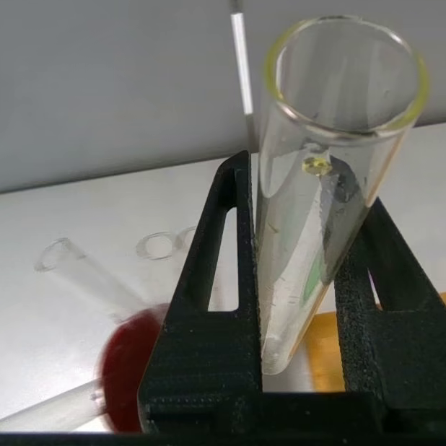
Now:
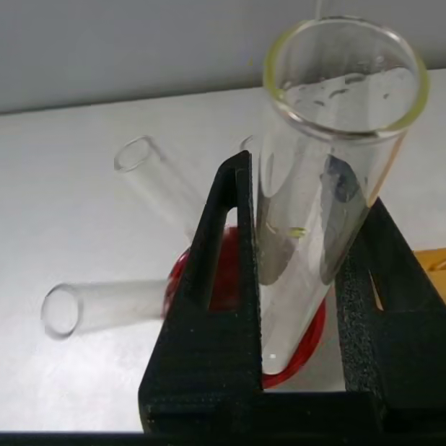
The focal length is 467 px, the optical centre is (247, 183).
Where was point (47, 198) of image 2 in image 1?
[8, 277]
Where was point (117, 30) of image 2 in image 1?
[64, 125]
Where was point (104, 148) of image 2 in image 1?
[60, 227]
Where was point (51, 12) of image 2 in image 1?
[2, 115]
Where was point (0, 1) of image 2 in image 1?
out of view
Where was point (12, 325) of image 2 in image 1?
out of view
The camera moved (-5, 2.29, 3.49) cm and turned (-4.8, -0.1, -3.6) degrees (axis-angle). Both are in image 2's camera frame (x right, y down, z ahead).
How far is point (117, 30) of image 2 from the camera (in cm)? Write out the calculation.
Same point in image 1: (64, 125)
Lens distortion: small
Without the rotation = (64, 125) rotated by (4.8, 0.1, 3.6) degrees = (67, 73)
Disparity in x = 67 − 117 = -50 px
Pixels from centre = 67 − 247 = -180 px
Depth = (focal length × move right − pixels from centre × move ahead) ÷ disparity = (467 × (-5) − (-180) × 3.49) ÷ (-50) = (-2335 − (-628.2)) ÷ (-50) = -1706.8 ÷ (-50) = 34.1 cm
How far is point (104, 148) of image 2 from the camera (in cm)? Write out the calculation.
Same point in image 1: (60, 227)
Lens distortion: small
Without the rotation = (60, 227) rotated by (4.8, 0.1, 3.6) degrees = (60, 176)
Disparity in x = 60 − 104 = -44 px
Pixels from centre = 60 − 247 = -187 px
Depth = (focal length × move right − pixels from centre × move ahead) ÷ disparity = (467 × (-5) − (-187) × 3.49) ÷ (-44) = (-2335 − (-652.63)) ÷ (-44) = -1682.37 ÷ (-44) = 38.2 cm
